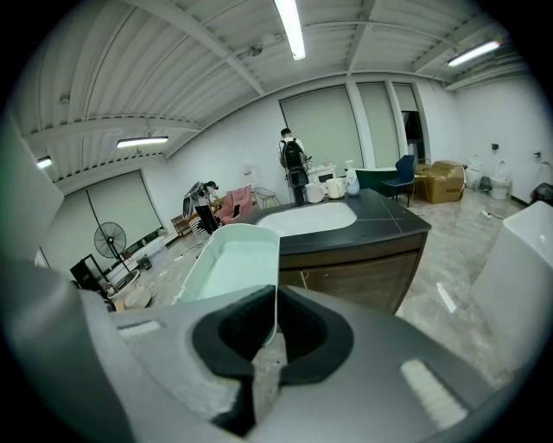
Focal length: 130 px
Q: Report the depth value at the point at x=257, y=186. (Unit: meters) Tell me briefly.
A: From the viewpoint of this photo, the point at x=257, y=186 is 3.277 m away.
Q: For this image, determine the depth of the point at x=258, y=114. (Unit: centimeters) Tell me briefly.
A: The distance from the camera to the point at x=258, y=114 is 256.0 cm.
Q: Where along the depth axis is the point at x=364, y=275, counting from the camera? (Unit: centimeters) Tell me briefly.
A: The range from the camera to the point at x=364, y=275 is 33.7 cm.
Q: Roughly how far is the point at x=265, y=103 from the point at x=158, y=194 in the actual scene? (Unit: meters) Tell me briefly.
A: The distance of the point at x=265, y=103 from the point at x=158, y=194 is about 4.083 m.
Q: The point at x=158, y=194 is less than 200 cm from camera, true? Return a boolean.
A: False
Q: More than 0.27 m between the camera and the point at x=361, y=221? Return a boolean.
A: True
